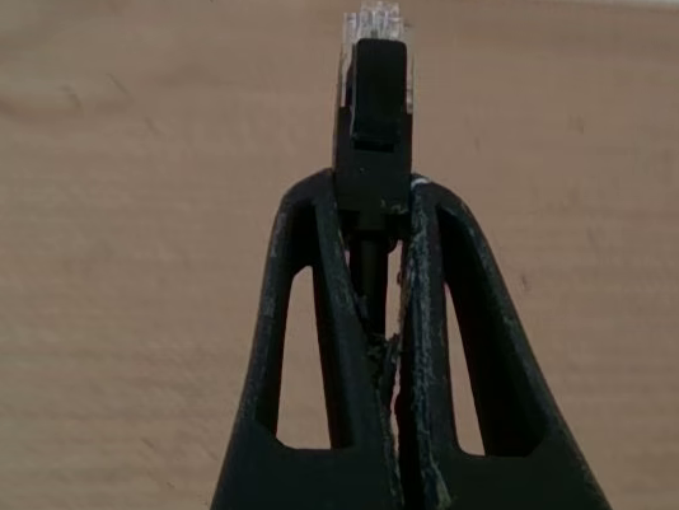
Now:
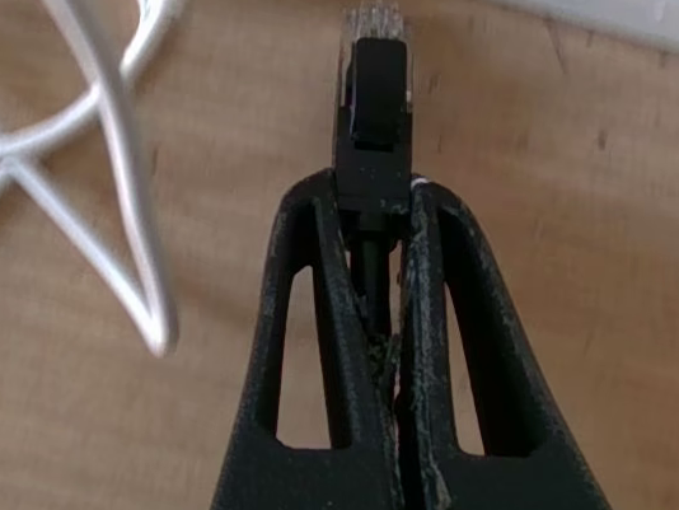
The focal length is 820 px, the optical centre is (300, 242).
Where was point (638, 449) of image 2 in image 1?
[265, 149]
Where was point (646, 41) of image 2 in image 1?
out of view
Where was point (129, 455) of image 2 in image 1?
out of view
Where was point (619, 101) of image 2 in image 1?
out of view
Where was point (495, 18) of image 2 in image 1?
out of view
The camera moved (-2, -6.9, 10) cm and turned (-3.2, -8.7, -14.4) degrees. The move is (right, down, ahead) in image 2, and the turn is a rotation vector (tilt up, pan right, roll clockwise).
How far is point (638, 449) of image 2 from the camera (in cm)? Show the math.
Match in image 1: (265, 149)
Lens distortion: small
Corrected for the turn = (265, 149) rotated by (3.2, 8.7, 14.4) degrees = (419, 112)
Disparity in y = 112 − 449 = -337 px
Pixels from centre = 112 − 242 = -130 px
Depth = (focal length × move down − pixels from centre × move ahead) / disparity = (820 × (-6.9) − (-130) × 10) / (-337) = (-5658 − (-1300)) / (-337) = -4358 / (-337) = 12.9 cm
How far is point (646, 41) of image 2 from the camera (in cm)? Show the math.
Match in image 1: out of view, so can't triangulate
Depth by eye ≈ 14.2 cm
